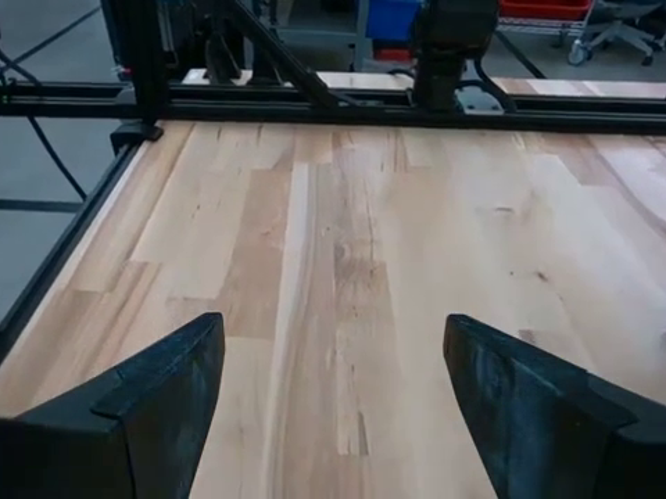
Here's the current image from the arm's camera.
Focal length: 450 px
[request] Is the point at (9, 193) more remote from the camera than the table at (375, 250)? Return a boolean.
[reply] True
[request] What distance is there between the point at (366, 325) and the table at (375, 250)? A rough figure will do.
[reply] 86 millimeters.
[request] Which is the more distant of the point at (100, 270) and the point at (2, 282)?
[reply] The point at (2, 282).
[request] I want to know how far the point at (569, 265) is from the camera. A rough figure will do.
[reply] 403 millimeters.
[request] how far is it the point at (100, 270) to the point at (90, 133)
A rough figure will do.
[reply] 2207 millimeters.
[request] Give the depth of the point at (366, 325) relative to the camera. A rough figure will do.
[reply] 337 millimeters.
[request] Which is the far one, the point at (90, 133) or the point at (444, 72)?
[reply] The point at (90, 133).
